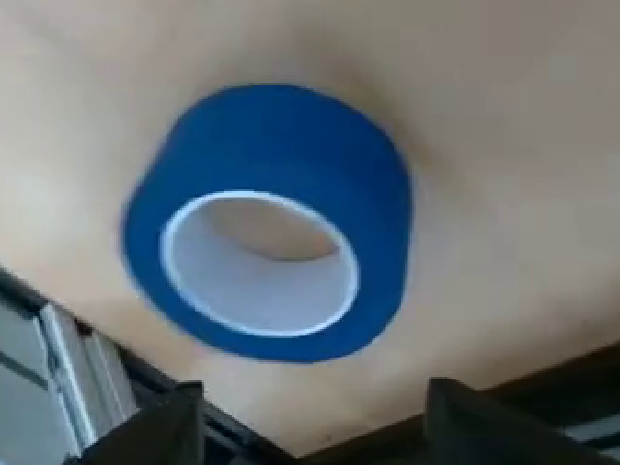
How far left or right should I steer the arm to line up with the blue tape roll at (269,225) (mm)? 7 mm left
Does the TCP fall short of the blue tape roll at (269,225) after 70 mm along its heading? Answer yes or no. no
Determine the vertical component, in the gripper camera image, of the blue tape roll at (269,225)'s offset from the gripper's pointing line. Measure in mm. 21 mm up
